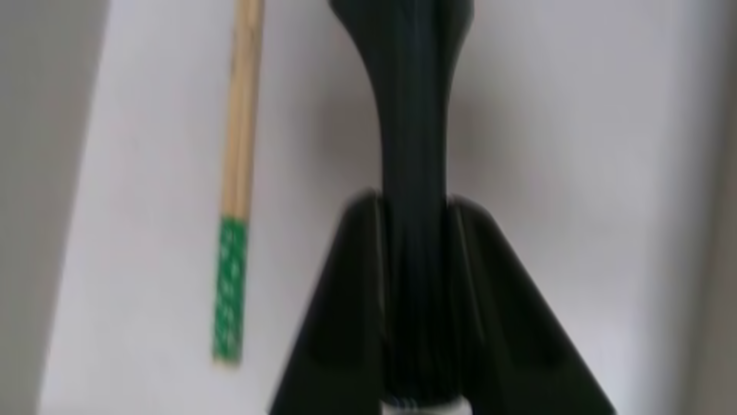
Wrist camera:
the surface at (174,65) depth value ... 11.1 inches
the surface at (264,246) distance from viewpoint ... 11.0 inches
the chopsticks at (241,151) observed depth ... 10.9 inches
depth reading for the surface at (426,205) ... 5.2 inches
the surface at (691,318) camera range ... 9.8 inches
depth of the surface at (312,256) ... 11.0 inches
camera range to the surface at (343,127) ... 10.9 inches
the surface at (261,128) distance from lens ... 11.1 inches
